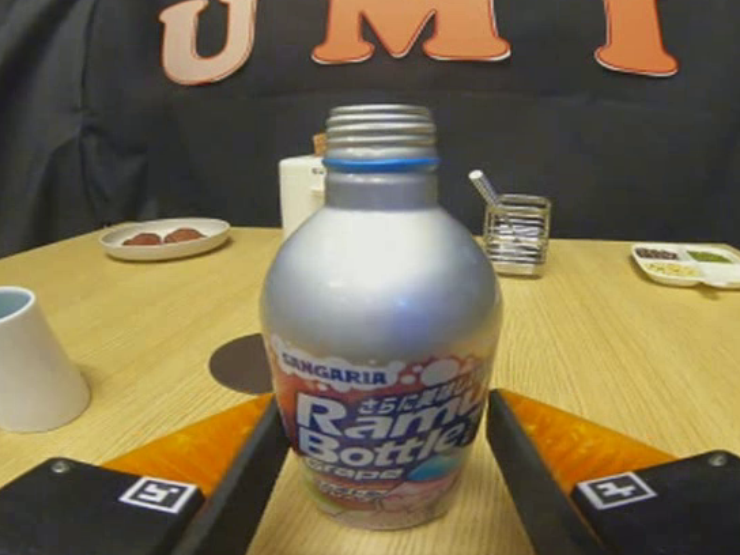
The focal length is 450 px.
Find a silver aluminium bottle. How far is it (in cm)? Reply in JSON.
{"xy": [380, 310], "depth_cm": 9.9}
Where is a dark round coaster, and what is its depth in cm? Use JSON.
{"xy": [238, 363], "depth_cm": 27.6}
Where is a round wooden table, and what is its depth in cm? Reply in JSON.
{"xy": [717, 380], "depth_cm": 22.7}
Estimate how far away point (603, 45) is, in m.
0.58
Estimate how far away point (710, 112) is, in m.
0.57
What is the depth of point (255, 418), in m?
0.13
